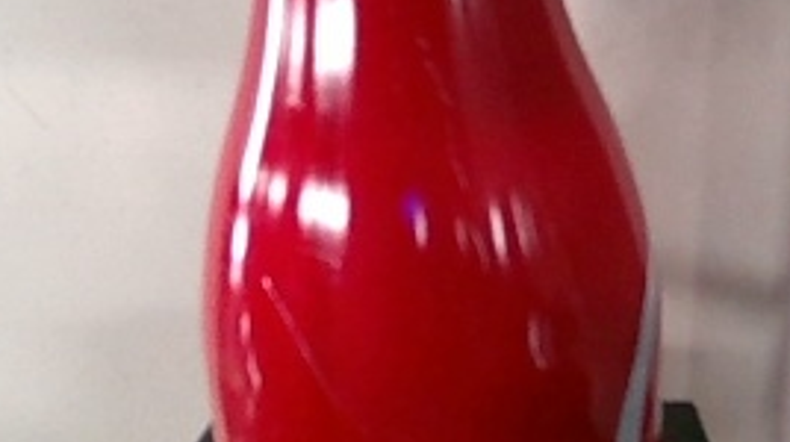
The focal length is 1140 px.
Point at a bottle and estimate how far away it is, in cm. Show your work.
Pixel: (434, 313)
Edge pixels: (225, 153), (623, 153)
Size in the image = 623 - 225 = 398 px
Real size ≈ 4.1 cm
Depth = focal length · real size / size in the image = 1140 · 4.1 / 398 = 11.7 cm
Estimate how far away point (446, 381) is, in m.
0.111
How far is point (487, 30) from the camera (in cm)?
11.1
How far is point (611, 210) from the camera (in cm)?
11.8
